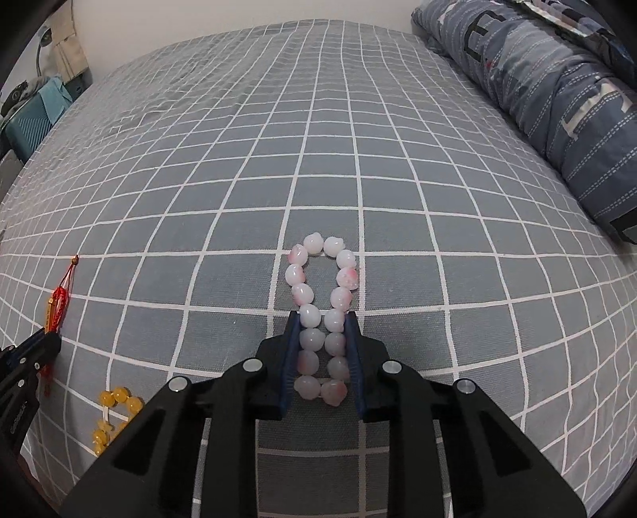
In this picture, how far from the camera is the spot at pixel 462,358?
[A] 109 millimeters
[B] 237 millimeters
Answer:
A
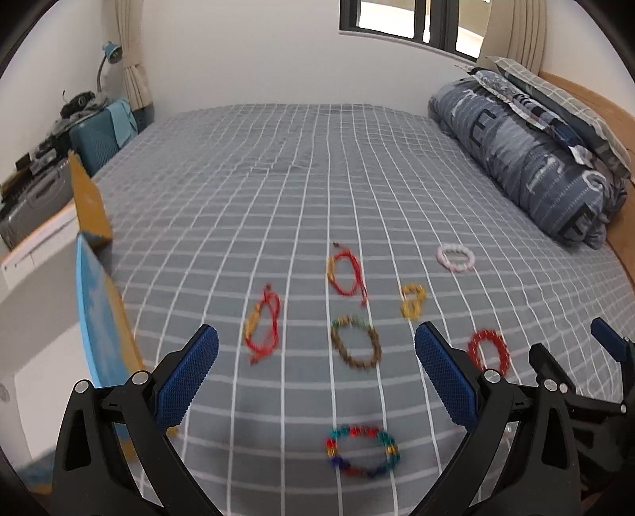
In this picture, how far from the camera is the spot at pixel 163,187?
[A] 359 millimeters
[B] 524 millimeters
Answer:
B
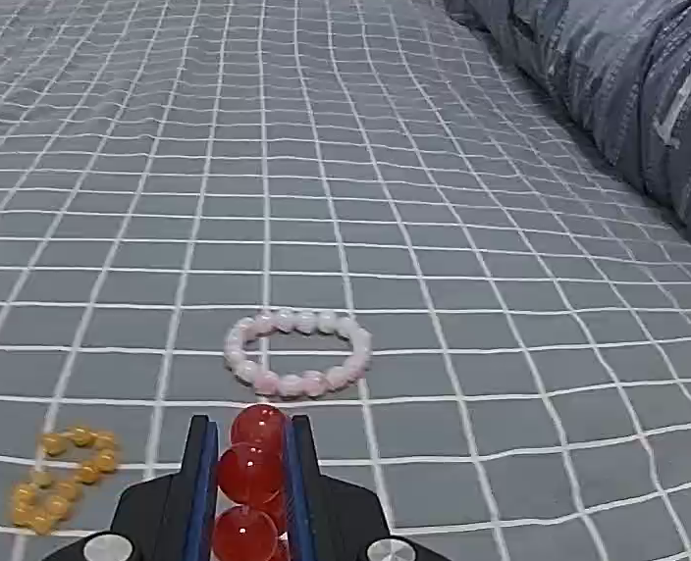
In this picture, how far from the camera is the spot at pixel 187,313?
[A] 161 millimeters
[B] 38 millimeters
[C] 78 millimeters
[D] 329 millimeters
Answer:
D
